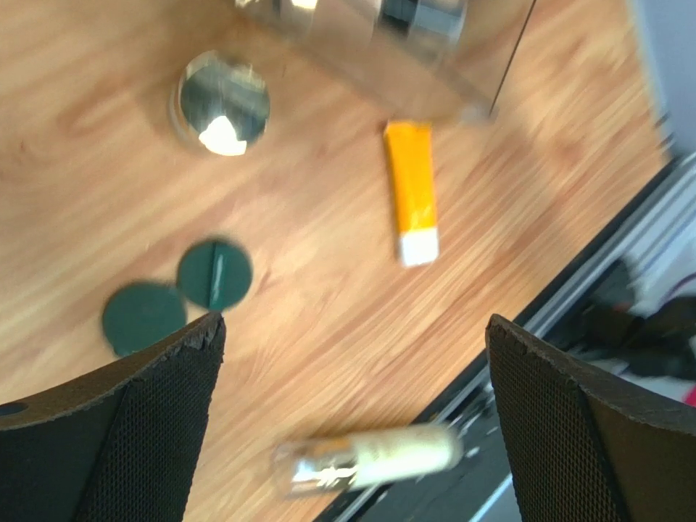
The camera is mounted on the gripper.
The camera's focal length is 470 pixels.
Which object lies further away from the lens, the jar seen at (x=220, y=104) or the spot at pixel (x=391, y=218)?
the spot at pixel (x=391, y=218)
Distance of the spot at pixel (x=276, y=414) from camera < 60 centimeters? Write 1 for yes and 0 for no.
1
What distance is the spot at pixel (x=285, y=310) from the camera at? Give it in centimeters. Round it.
37 centimeters.
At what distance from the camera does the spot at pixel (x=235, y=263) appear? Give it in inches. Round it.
I'd say 13 inches.
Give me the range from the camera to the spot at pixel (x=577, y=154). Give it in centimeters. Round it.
51 centimeters from the camera.
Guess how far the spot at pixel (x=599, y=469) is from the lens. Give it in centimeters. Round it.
Maybe 8 centimeters.
